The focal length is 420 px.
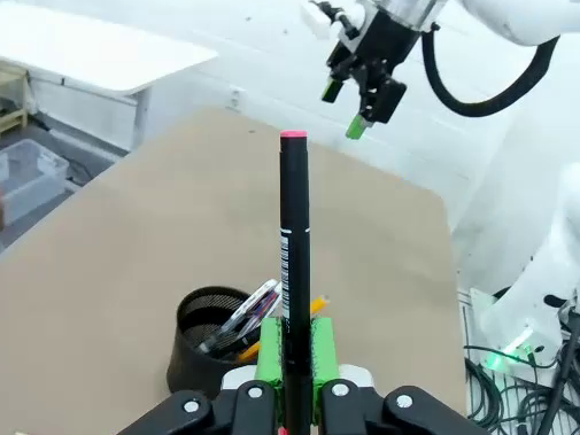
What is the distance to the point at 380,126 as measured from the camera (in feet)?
5.833

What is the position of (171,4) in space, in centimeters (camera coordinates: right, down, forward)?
(-55.0, -100.7, 172.3)

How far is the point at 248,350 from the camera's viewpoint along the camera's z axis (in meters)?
0.342

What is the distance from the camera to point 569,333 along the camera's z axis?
2.694ft

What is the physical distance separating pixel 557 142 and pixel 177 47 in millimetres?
1589

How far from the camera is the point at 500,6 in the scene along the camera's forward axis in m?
0.357

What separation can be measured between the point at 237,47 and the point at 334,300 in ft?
5.043

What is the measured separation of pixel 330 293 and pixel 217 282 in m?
0.152

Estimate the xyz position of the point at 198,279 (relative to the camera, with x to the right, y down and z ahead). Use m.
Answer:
(-0.112, 0.076, 0.496)

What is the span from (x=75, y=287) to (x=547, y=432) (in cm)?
77.0

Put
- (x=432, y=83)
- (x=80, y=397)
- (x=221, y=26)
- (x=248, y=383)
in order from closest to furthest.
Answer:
(x=248, y=383)
(x=80, y=397)
(x=432, y=83)
(x=221, y=26)

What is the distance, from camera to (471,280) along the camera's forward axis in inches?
79.19

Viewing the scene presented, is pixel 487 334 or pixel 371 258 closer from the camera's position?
pixel 371 258

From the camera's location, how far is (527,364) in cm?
67.0

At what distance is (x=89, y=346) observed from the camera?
37.3 centimetres

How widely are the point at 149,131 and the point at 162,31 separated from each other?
554 mm

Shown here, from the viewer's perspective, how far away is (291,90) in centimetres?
180.0

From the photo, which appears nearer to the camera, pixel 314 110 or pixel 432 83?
pixel 432 83

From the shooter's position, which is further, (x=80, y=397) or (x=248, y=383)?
(x=80, y=397)

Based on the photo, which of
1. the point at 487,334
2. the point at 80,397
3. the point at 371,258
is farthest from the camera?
the point at 487,334

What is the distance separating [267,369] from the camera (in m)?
0.115

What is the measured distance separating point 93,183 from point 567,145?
5.972 ft

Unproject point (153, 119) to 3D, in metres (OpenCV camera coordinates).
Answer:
(-0.721, -0.520, 2.082)
